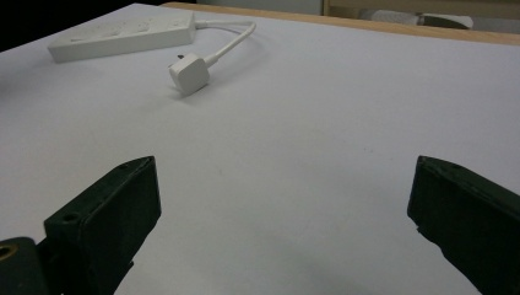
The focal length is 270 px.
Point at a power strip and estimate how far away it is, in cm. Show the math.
Pixel: (161, 31)
Opposite edges: (48, 48), (193, 26)
Span in pixels = √((193 - 48)² + (48 - 26)²) = 147 px
Physical span ≈ 21.5 cm
Depth = focal length · physical span / span in pixels = 270 · 21.5 / 147 = 39.5 cm
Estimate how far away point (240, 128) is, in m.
0.240
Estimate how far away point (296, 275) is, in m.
0.142
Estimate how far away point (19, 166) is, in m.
0.235
